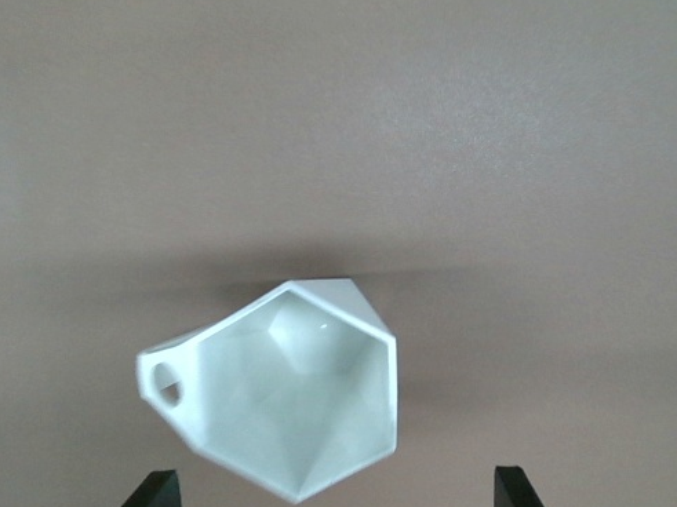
> Out of the point at x=622, y=98 and the point at x=0, y=335, which is closer in?
point at x=622, y=98
